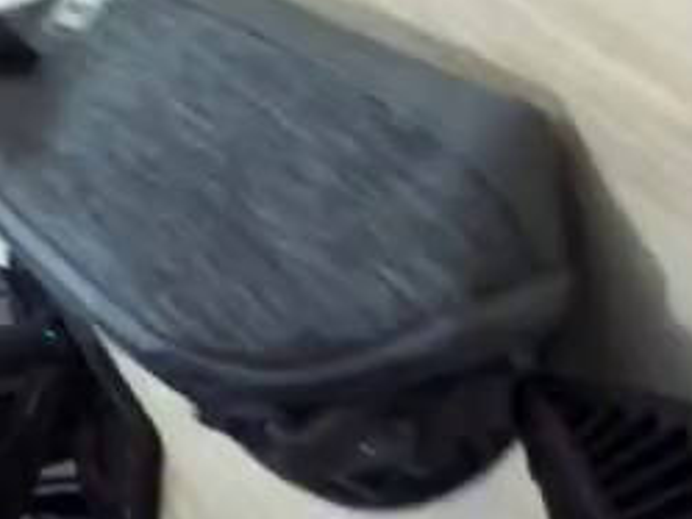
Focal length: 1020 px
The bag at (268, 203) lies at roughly 220 millimetres from the camera.
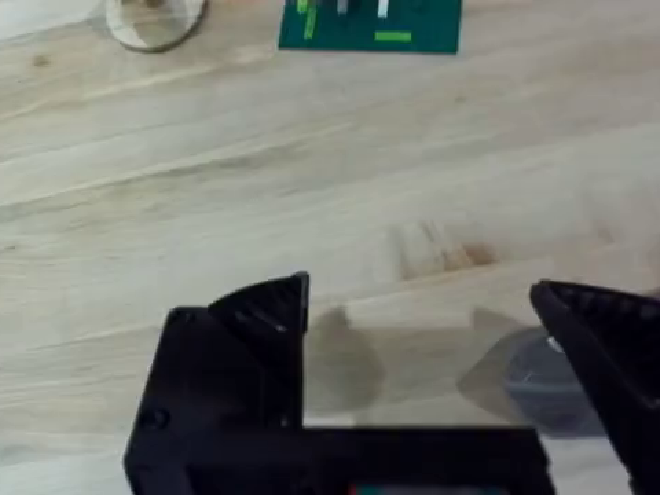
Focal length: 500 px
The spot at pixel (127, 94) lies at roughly 473 millimetres from the camera.
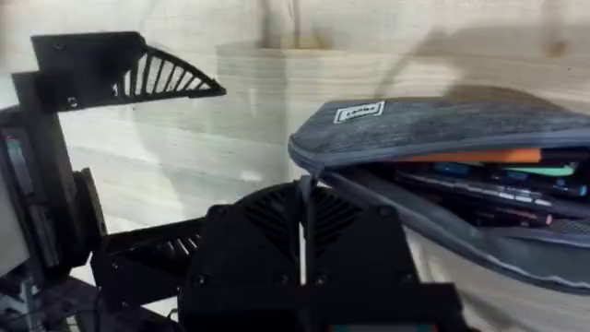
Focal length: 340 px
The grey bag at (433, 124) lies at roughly 208 millimetres from the camera.
